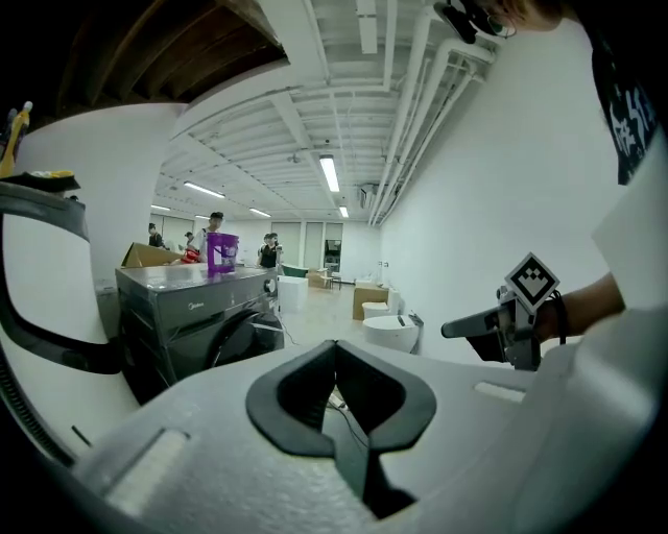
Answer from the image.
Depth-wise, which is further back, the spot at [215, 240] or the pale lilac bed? Pale lilac bed not visible.
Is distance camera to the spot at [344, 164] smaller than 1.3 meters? No.
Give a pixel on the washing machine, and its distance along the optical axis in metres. [193, 314], 0.33 meters
